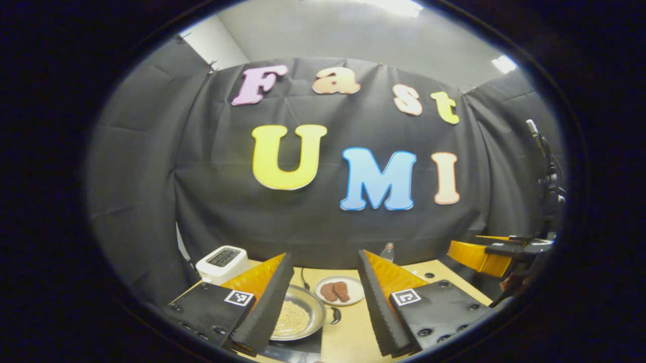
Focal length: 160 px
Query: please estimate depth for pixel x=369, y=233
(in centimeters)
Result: 68.7
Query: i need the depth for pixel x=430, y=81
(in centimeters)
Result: 62.2
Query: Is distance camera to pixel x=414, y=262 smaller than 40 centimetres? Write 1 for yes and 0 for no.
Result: 0
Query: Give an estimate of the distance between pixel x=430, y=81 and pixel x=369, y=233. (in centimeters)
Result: 106.0
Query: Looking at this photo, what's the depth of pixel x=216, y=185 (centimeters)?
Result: 67.7
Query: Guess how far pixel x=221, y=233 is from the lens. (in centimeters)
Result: 68.8
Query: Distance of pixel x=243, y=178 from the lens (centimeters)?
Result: 67.7
